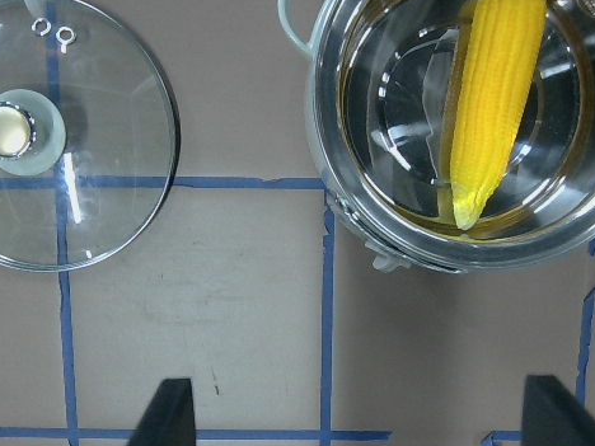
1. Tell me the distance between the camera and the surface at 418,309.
0.537 meters
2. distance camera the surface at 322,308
0.540 meters
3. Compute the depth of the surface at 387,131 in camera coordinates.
0.490 meters
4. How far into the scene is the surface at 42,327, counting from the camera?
0.549 meters
